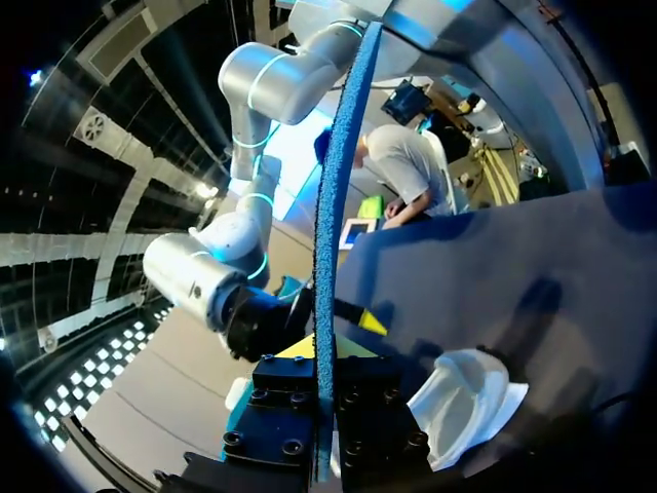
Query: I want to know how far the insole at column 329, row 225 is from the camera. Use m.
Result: 0.06 metres
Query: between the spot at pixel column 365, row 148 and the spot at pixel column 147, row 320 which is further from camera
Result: the spot at pixel column 147, row 320
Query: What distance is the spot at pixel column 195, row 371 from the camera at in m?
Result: 1.86 metres
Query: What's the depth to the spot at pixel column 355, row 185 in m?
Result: 2.13 metres
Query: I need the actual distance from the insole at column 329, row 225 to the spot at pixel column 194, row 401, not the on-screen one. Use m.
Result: 2.59 metres
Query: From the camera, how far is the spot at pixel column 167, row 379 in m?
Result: 1.54 metres
